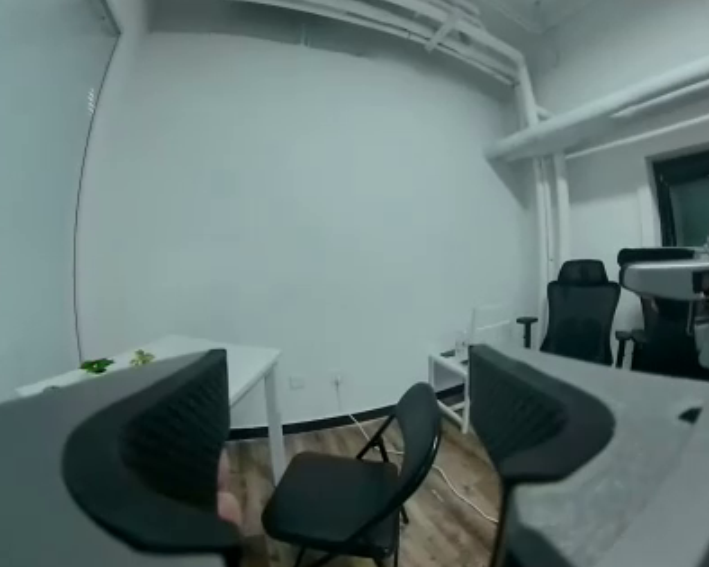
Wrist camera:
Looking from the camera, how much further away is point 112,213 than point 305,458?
Point 112,213 sits 18 centimeters further back.

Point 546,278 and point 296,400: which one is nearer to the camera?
I'd say point 296,400.

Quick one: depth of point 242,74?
Maybe 132 centimeters.

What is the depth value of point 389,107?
Looks like 170 centimeters.

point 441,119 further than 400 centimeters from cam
No.

